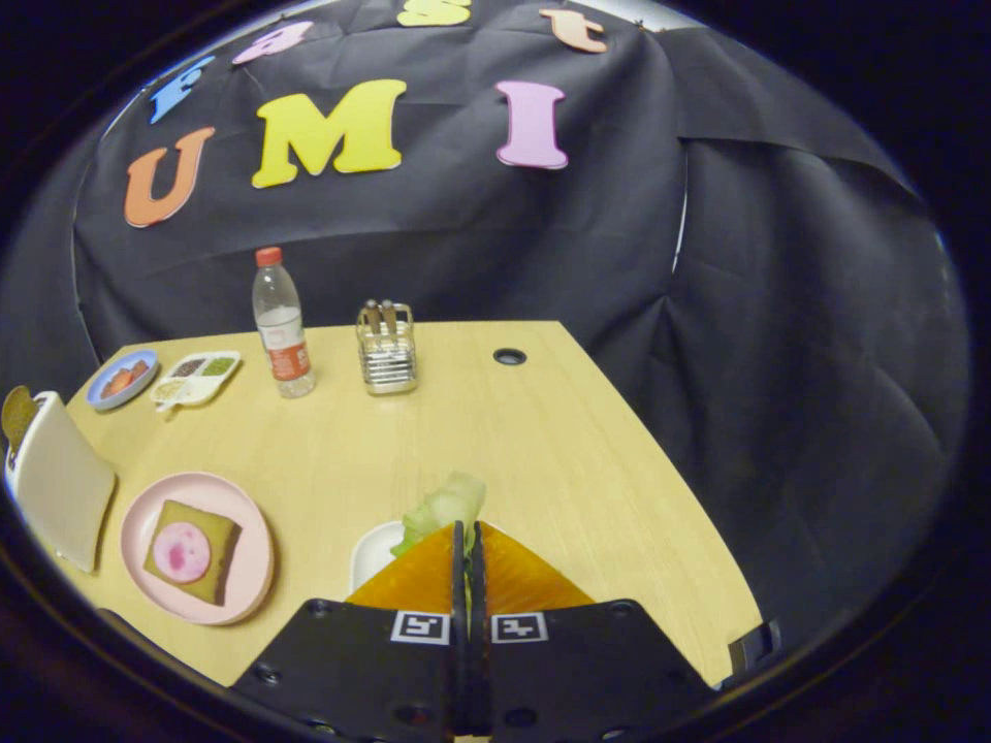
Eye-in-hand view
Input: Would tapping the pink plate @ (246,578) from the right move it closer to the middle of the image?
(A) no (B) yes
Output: A
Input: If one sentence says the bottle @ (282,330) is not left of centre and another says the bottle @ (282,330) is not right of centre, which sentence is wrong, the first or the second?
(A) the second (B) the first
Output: B
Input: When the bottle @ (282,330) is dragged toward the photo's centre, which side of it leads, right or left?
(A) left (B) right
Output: B
